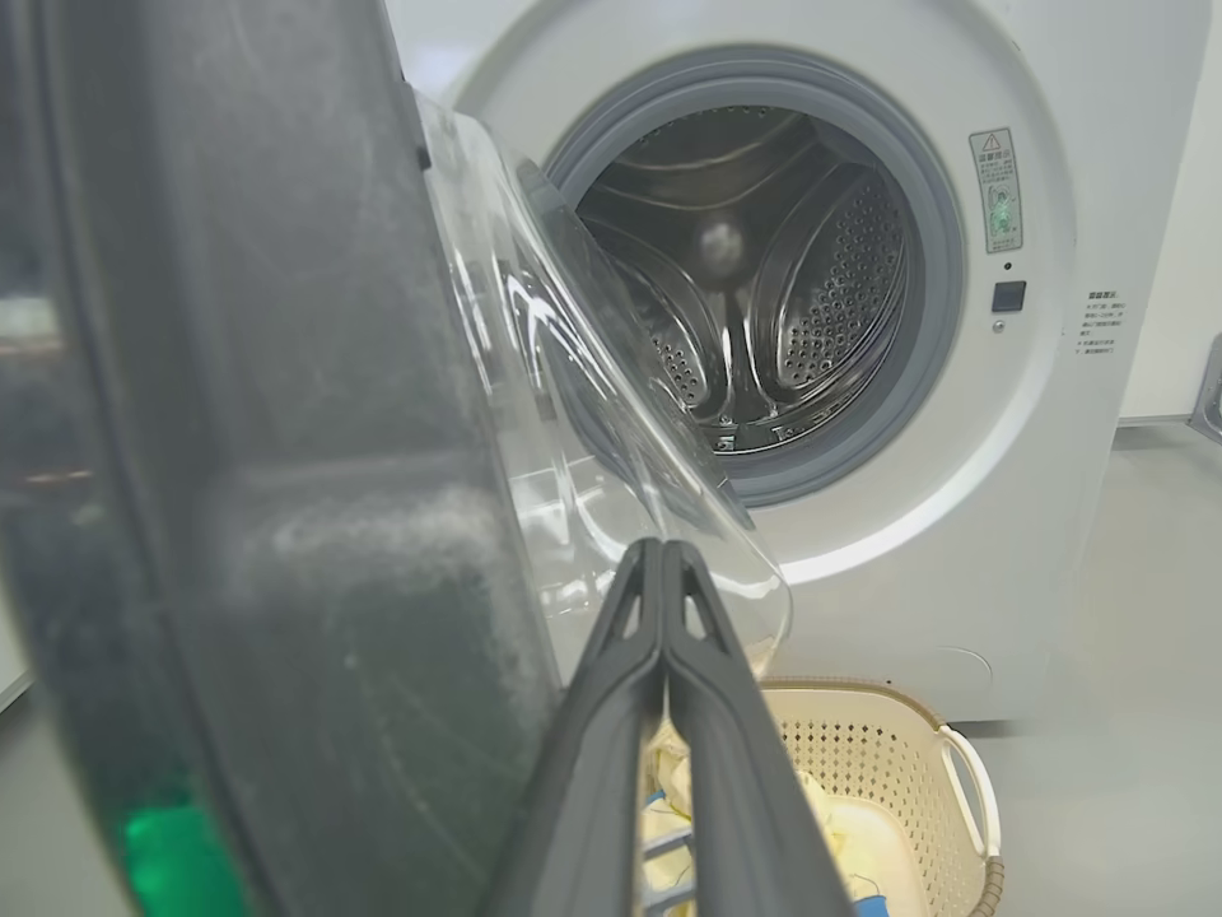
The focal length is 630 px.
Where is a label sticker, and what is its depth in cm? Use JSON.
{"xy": [992, 144], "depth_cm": 40.5}
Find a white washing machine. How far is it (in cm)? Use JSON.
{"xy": [924, 144], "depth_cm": 40.8}
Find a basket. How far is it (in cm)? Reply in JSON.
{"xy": [868, 740], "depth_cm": 58.0}
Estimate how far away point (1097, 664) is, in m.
0.740
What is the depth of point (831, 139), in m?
0.406
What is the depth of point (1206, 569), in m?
0.861
